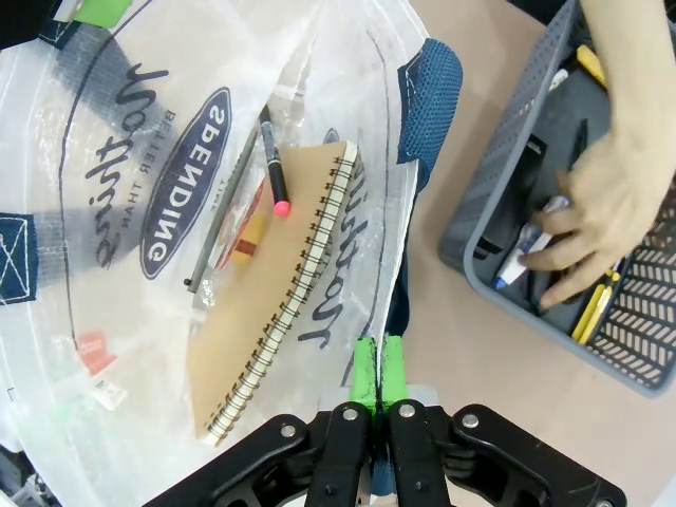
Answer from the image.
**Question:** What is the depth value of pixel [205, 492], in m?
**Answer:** 0.070 m, roughly.

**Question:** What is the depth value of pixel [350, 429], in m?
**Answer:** 0.092 m, roughly.

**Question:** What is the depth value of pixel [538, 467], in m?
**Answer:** 0.069 m, roughly.

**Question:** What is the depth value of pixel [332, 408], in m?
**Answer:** 0.109 m, roughly.

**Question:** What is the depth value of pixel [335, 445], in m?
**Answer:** 0.086 m, roughly.

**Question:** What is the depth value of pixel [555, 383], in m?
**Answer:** 0.385 m, roughly.

